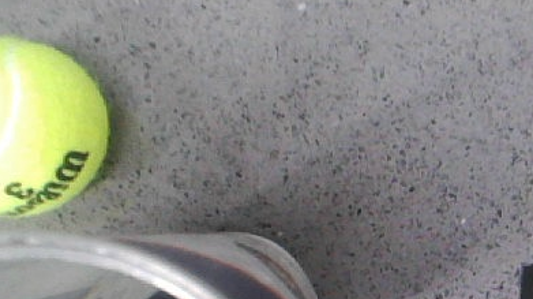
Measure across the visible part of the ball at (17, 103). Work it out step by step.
True size ≈ 6.6 cm
Edge pixels: (17, 37), (17, 216)
Apparent size = 216 − 37 = 179 px
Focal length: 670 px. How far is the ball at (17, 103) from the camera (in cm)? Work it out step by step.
Distance from the camera = focal length × true size ÷ apparent size = 670 × 6.6 ÷ 179 = 24.7 cm
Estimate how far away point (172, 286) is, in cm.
12.0
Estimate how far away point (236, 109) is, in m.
0.301
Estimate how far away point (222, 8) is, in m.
0.309
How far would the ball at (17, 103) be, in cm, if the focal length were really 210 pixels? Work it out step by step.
Distance from the camera = focal length × true size ÷ apparent size = 210 × 6.6 ÷ 179 = 7.7 cm
